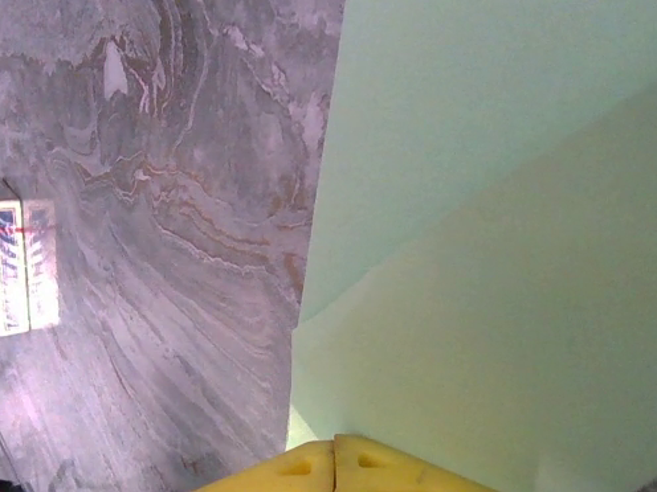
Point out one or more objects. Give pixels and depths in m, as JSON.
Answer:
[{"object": "paper", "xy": [527, 281], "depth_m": 0.064}, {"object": "small white box", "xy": [13, 254], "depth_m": 0.310}]

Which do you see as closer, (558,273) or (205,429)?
(558,273)

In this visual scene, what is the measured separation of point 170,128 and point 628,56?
11.5 cm

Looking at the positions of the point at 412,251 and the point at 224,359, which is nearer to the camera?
the point at 412,251

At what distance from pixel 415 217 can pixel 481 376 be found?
2.5 cm

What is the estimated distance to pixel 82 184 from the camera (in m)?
0.210

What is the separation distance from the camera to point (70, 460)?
0.289 meters

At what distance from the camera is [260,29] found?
106mm

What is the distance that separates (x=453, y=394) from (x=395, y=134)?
4.0cm

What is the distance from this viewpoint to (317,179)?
0.097 m

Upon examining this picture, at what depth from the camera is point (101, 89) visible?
18.1 centimetres

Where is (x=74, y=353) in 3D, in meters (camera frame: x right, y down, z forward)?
(-0.125, 0.053, 0.252)

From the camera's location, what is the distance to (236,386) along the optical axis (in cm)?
12.9

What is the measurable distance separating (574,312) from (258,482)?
48mm

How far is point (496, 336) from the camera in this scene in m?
0.068

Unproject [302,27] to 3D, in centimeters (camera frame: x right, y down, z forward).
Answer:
(-0.5, -4.0, 9.6)

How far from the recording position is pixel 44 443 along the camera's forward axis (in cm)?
34.9

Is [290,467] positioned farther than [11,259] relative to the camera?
No
